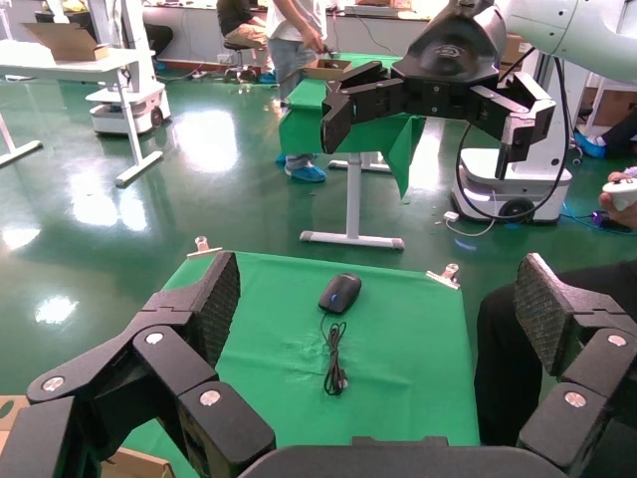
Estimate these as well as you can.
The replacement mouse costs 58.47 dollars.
> Which is nearer in depth, the point at x=360, y=414 or the point at x=255, y=353?
the point at x=360, y=414
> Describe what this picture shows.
A black gripper is held over a green-covered table with a black wired mouse on it, in a room with a shiny green floor, other robots and several people.
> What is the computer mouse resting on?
The computer mouse is resting on a table covered with a green cloth.
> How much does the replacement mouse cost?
The replacement mouse costs 58.47 dollars.
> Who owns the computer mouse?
Can't tell from the photo.
